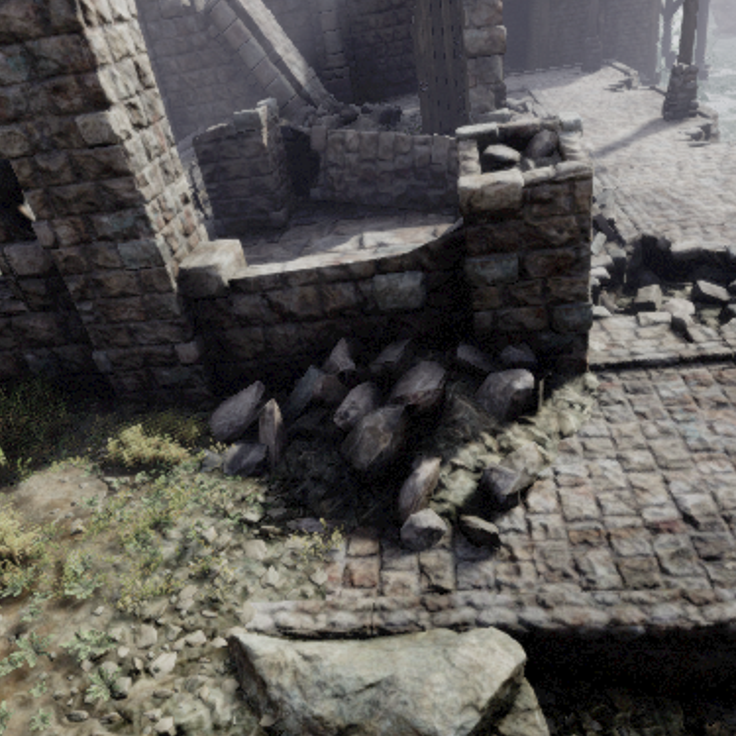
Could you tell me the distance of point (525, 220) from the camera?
664 cm

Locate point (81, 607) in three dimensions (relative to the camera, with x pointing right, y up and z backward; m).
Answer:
(-2.43, -2.04, -5.24)

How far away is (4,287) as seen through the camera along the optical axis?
8.19 metres

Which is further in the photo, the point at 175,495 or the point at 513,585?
the point at 175,495

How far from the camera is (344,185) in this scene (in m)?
12.3

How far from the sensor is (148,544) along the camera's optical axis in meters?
5.88

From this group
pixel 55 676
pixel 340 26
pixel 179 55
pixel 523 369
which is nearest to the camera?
pixel 55 676

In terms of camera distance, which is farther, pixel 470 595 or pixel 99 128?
pixel 99 128

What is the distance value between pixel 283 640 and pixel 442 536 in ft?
5.75

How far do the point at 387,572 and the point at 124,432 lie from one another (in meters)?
3.55

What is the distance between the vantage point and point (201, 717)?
14.3 ft

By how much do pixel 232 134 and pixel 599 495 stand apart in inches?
350

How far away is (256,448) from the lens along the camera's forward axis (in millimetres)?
6833

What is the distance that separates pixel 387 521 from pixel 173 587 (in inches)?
79.4

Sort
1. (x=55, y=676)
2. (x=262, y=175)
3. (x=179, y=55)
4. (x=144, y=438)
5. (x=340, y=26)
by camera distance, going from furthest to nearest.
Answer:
(x=340, y=26)
(x=179, y=55)
(x=262, y=175)
(x=144, y=438)
(x=55, y=676)

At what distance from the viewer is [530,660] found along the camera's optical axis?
4849mm

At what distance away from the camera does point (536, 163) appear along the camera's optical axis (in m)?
6.97

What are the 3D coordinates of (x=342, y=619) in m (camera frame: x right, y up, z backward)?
(-0.20, -2.03, -4.96)

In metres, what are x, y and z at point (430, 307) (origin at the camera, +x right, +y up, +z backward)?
(0.75, 0.71, -7.56)

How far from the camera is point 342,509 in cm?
611

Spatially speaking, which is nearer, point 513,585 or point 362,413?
point 513,585

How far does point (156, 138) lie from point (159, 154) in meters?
0.17

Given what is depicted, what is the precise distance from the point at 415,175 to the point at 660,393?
260 inches
